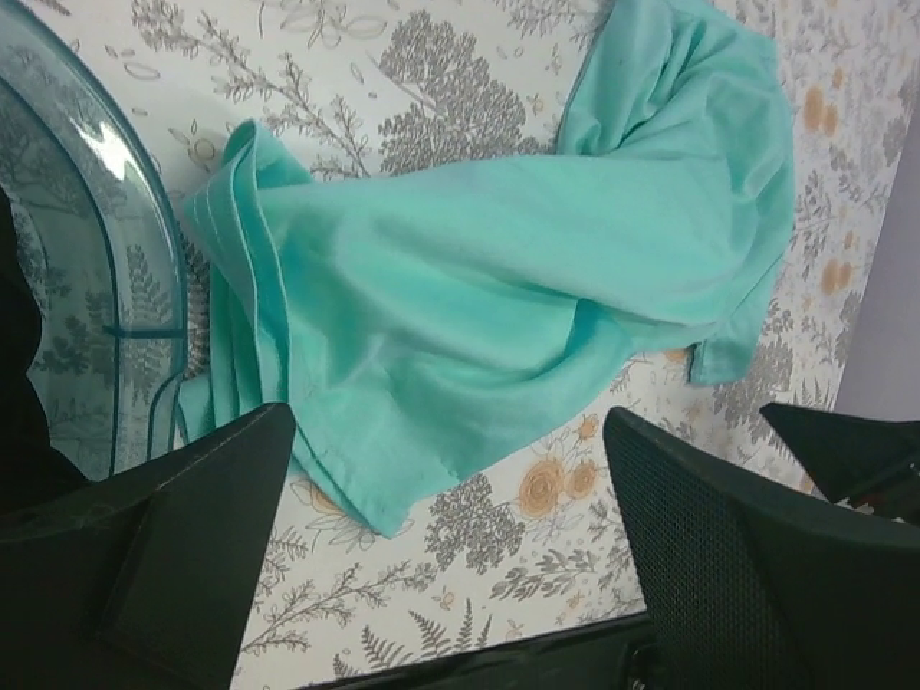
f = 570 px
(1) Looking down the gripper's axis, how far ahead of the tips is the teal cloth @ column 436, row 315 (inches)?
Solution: 3.7
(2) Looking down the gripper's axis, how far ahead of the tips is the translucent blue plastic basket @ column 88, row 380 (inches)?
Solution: 1.5
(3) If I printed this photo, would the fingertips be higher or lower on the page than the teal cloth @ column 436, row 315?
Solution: lower
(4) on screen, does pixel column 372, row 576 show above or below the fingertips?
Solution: below
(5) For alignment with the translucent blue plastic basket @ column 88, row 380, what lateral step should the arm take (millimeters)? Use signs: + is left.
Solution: 128
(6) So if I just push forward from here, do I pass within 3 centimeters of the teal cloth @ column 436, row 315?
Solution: no
